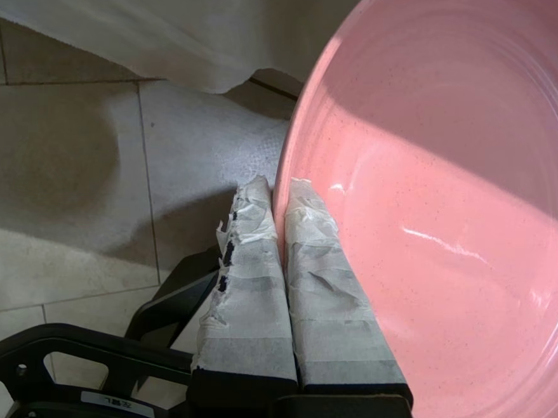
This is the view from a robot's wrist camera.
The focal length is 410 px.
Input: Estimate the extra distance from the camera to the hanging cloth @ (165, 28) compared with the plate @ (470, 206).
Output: Roughly 12.7 centimeters
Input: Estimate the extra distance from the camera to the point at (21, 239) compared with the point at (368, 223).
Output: Roughly 41.3 centimeters
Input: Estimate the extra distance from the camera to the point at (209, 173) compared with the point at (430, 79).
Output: Roughly 51.0 centimeters
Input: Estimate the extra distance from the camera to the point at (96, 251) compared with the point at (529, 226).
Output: Roughly 43.1 centimeters
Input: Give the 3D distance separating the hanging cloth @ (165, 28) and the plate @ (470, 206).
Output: Roughly 25.3 centimeters
